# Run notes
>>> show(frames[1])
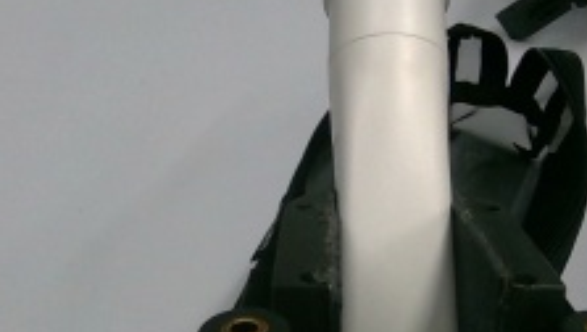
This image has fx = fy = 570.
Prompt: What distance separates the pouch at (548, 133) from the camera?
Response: 259mm

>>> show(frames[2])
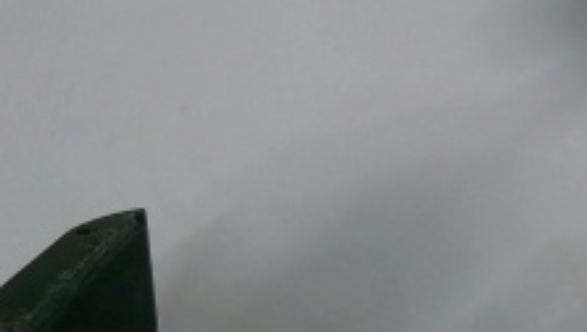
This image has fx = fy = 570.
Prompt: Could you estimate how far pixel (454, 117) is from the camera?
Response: 153mm

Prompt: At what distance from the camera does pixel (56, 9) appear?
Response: 186mm

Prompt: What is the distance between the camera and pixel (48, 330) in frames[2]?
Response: 66mm

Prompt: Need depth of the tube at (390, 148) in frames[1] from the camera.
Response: 105mm

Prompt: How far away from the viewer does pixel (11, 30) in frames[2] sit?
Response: 183mm

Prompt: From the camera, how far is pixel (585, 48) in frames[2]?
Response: 162mm

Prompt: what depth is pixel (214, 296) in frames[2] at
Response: 133mm

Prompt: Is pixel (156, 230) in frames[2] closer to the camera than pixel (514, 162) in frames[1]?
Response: yes

